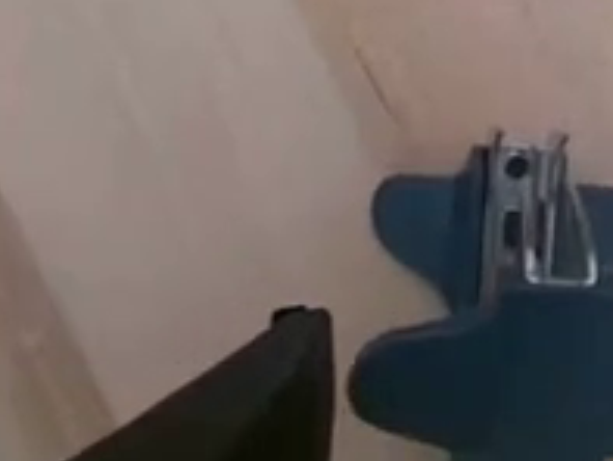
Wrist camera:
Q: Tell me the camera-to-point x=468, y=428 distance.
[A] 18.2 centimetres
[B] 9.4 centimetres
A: [B]
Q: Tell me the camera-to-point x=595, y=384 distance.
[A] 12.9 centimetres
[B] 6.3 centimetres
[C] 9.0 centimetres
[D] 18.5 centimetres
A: [C]
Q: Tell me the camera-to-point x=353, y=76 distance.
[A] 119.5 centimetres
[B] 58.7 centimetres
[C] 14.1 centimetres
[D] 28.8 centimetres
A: [C]
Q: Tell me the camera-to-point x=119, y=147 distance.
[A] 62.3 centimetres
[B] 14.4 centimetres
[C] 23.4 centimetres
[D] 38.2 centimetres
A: [B]
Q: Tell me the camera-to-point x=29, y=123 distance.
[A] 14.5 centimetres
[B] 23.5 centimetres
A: [A]
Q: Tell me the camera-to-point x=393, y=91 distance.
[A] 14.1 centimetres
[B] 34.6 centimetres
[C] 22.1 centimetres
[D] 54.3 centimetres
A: [A]
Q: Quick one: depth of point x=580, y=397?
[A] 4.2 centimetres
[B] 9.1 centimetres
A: [B]
